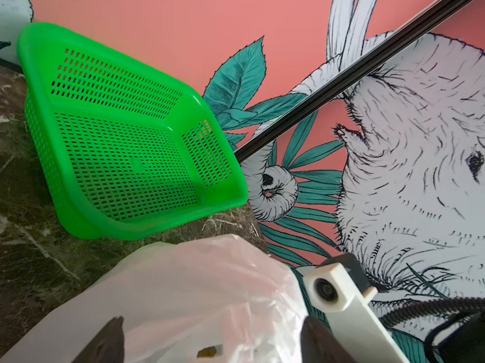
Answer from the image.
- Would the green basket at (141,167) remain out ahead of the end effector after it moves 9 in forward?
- Yep
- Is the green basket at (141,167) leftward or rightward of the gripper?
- The green basket at (141,167) is positioned to the gripper's left.
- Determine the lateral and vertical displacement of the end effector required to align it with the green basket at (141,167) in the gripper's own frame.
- Aligning the claw with the green basket at (141,167) in the gripper frame takes 4.7 in left and 3.5 in down.
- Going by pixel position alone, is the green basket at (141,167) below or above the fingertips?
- In the 2D image, the green basket at (141,167) is above the fingertips.
